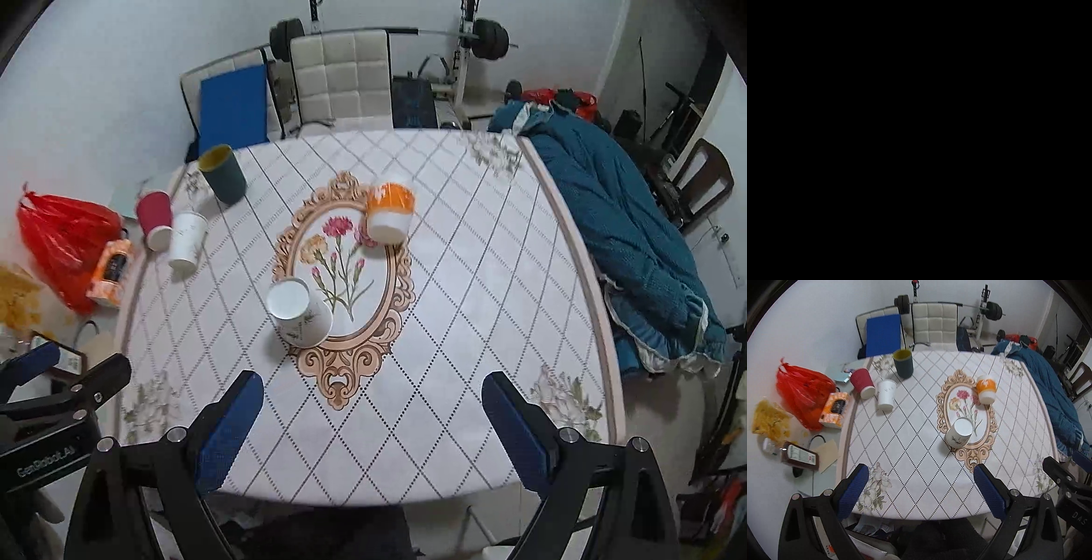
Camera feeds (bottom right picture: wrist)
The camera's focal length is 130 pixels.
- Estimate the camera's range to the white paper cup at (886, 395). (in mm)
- About 422 mm.
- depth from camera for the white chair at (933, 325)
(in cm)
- About 94.9 cm.
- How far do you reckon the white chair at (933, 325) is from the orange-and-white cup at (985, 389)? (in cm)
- About 96.4 cm.
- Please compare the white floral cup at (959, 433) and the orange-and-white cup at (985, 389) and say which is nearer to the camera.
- The white floral cup.
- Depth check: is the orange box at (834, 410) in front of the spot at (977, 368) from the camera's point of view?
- Yes.
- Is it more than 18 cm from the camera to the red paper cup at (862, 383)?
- Yes.
